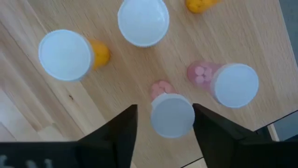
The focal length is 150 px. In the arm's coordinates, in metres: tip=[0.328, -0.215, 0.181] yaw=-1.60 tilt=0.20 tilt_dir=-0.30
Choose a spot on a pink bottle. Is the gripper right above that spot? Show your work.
Pink bottle: pixel (172, 116)
Where the gripper would land: (166, 110)
Error right in the picture ~ 0.001 m
Error up in the picture ~ 0.004 m
Picture right, in the arm's axes = (cos(yaw), sin(yaw)) = (cos(-1.60), sin(-1.60)) = (-0.029, -1.000)
Picture up, in the arm's axes = (-sin(yaw), cos(yaw)) = (1.000, -0.029)
Move = error right * picture right + error up * picture up = 0.001 * (-0.029, -1.000) + 0.004 * (1.000, -0.029) = (0.004, -0.001) m
Target = tip + move = (0.328, -0.215) + (0.004, -0.001) = (0.332, -0.216) m
Length of the move = sqrt(0.004**2 + (-0.001)**2) = 0.004 m
Lined up (within 0.02 m)? 0.004 < 0.02, so yes
